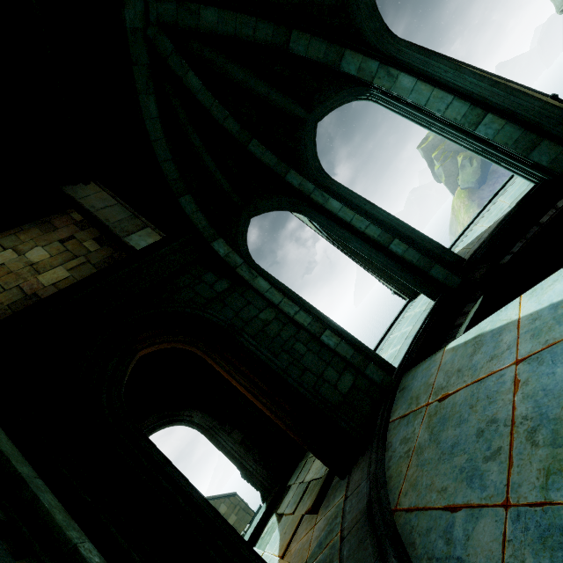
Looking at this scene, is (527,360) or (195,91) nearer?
(527,360)

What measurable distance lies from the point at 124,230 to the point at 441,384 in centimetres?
696

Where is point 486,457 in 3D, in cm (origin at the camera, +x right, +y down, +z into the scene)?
(198, 171, 272)

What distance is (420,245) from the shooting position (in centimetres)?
763

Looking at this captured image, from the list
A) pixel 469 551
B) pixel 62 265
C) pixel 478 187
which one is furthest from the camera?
pixel 478 187

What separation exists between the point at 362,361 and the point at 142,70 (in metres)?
7.48

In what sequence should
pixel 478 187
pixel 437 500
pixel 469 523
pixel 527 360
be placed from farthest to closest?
pixel 478 187
pixel 527 360
pixel 437 500
pixel 469 523

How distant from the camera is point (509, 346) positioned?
3559 mm

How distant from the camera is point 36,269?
228 inches

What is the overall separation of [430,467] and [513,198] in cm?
767

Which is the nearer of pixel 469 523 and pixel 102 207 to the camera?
pixel 469 523

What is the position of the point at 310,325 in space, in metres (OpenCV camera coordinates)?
(0.69, 1.04, 6.56)

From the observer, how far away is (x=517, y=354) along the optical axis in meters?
3.32

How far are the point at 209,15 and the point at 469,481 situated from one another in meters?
8.60

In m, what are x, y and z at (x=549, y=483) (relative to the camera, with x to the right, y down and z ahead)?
(1.96, 1.47, 2.05)

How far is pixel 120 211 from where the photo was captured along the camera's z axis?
668 centimetres

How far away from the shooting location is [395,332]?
9.59 metres

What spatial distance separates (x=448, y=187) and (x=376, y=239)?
72.7 meters

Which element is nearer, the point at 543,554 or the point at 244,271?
the point at 543,554

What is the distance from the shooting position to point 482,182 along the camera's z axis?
194 feet

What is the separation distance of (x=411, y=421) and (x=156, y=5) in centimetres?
841

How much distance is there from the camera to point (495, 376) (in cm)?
340

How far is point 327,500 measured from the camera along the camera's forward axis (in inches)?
208
